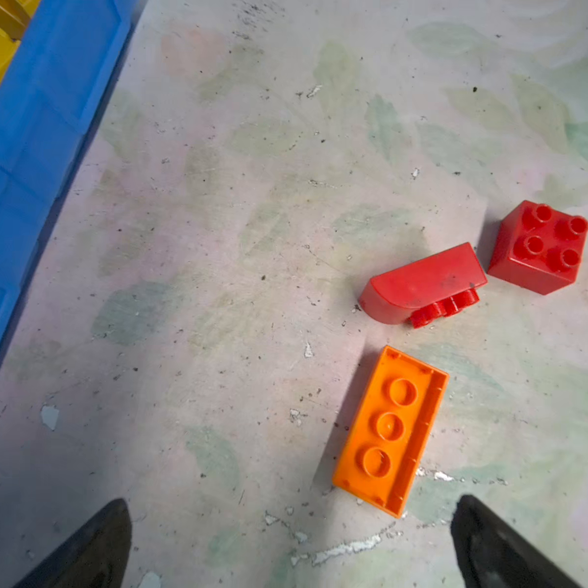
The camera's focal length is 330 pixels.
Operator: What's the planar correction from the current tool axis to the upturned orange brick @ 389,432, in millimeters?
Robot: right: 45; down: 26
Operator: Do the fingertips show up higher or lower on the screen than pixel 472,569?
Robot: Higher.
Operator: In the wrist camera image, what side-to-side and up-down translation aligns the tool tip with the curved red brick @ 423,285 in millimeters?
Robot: right: 57; up: 34
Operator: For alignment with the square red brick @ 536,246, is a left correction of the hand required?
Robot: No.
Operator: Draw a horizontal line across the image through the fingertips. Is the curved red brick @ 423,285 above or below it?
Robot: Above.
